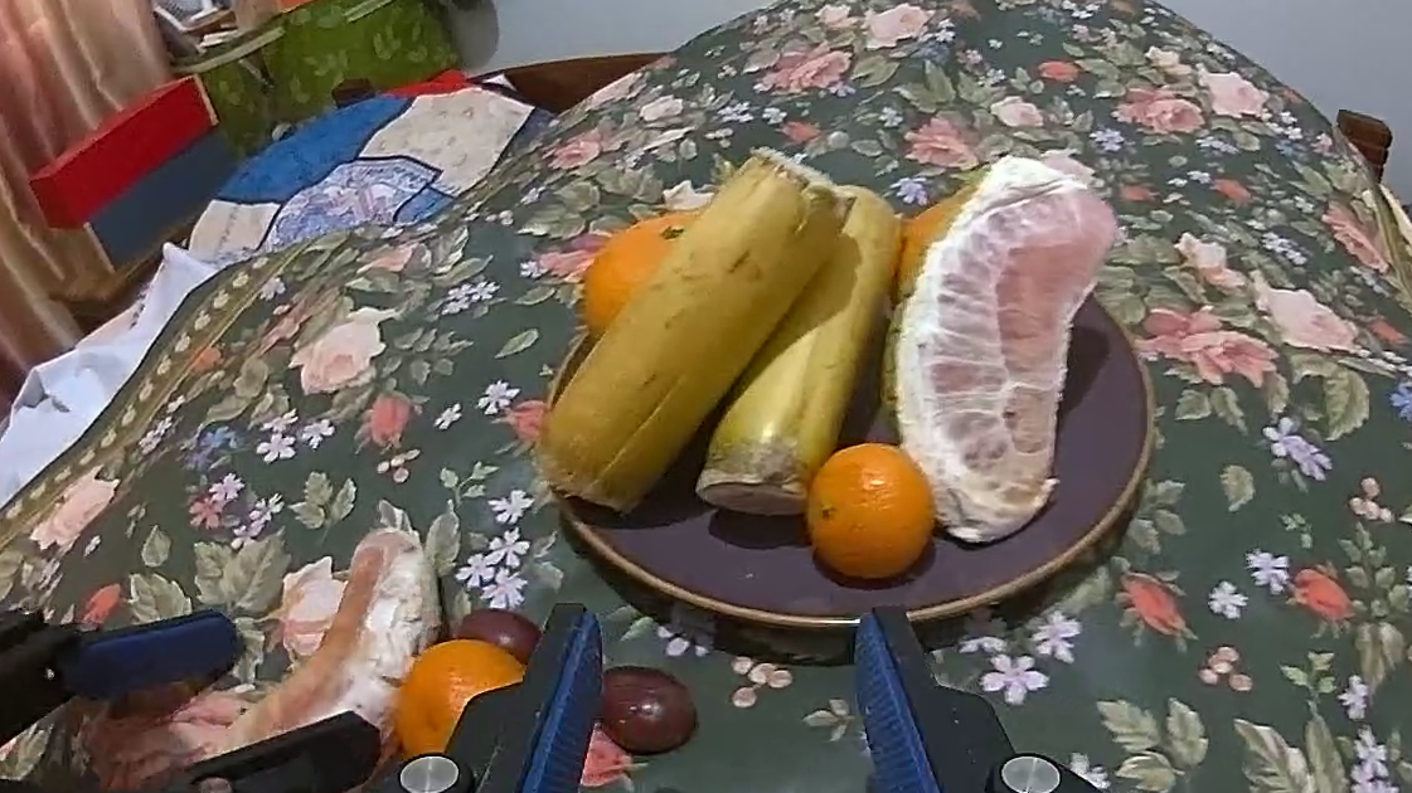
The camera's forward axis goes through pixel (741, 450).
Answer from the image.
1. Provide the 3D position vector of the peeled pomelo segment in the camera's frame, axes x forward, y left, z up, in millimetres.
(202, -71, 31)
